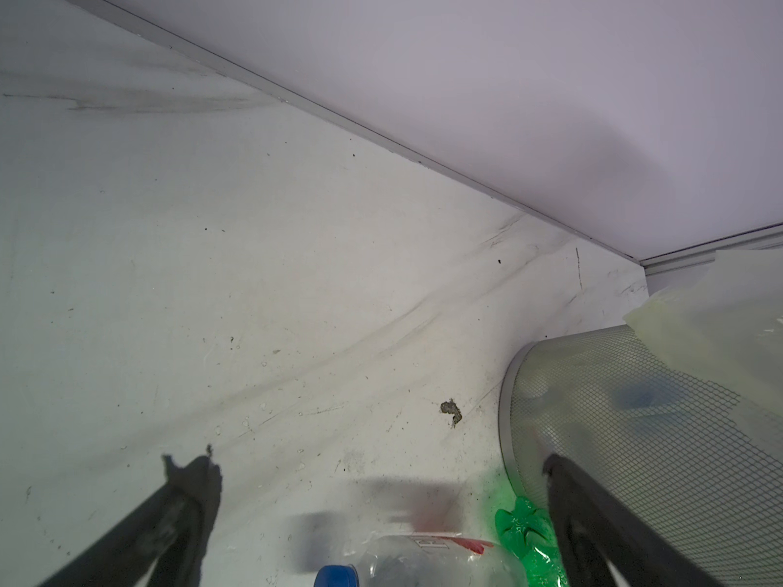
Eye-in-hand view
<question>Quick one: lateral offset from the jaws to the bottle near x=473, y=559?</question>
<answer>Right by 7.1 centimetres.</answer>
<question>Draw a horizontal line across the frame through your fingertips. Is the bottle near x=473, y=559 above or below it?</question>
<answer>Below.</answer>
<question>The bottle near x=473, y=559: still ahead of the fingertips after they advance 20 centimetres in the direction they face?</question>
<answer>No.</answer>
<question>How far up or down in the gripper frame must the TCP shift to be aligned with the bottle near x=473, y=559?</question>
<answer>Down by 21.5 centimetres.</answer>
